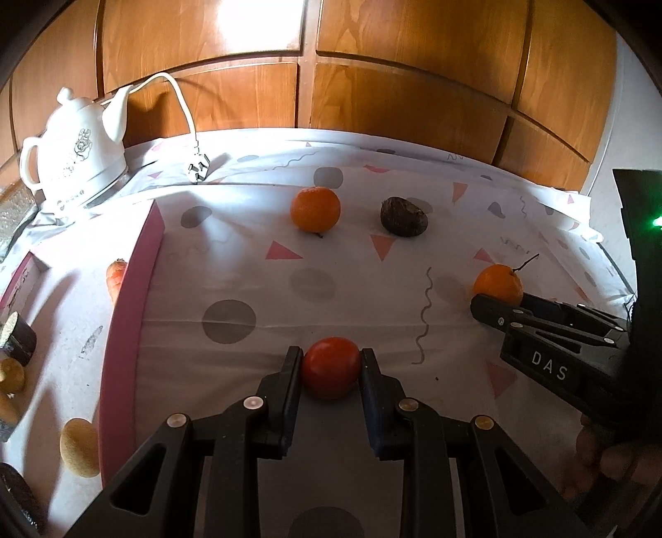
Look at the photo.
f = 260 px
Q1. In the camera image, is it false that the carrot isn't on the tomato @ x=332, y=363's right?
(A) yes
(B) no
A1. (B) no

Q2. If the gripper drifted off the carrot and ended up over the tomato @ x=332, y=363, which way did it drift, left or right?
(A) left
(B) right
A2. (B) right

